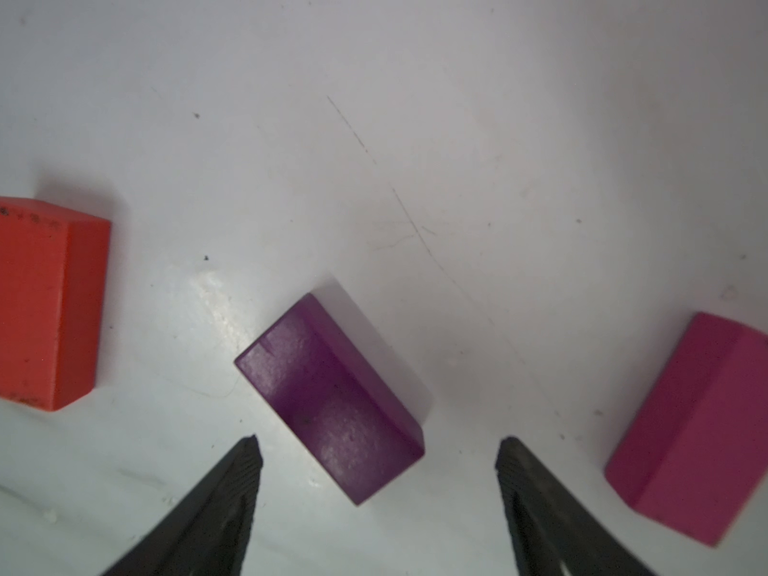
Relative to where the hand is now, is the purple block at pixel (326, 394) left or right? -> Left.
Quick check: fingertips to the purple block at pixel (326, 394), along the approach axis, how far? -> 0.4 in.
